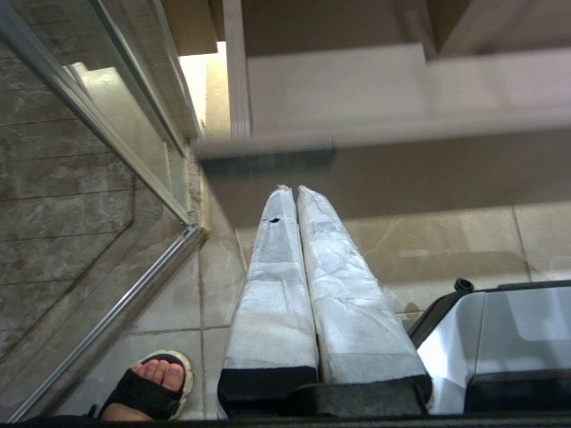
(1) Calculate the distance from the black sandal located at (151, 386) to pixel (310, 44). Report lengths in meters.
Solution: 0.455 meters
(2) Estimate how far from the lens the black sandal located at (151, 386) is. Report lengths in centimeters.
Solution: 46.6 centimeters
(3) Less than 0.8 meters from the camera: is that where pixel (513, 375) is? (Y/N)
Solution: Y
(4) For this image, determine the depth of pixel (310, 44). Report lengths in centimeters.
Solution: 44.3 centimeters
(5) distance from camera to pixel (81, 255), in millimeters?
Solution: 534 millimeters
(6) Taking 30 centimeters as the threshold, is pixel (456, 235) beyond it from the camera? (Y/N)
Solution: Y
